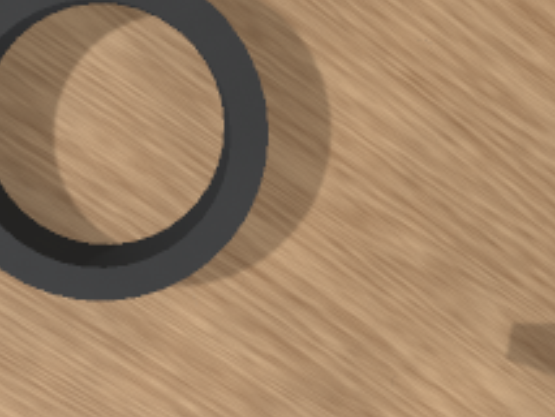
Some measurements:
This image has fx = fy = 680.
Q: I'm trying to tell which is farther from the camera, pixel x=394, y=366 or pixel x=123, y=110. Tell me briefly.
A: For pixel x=394, y=366 versus pixel x=123, y=110, the deeper object is pixel x=394, y=366.
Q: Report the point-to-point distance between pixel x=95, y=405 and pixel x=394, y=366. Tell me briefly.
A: Measured point to point, pixel x=95, y=405 and pixel x=394, y=366 are 106 millimetres apart.
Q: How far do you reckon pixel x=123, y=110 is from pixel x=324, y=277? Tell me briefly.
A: The straight-line distance between pixel x=123, y=110 and pixel x=324, y=277 is 86 millimetres.
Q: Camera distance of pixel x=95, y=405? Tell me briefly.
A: The distance between the lens and pixel x=95, y=405 is 231 millimetres.
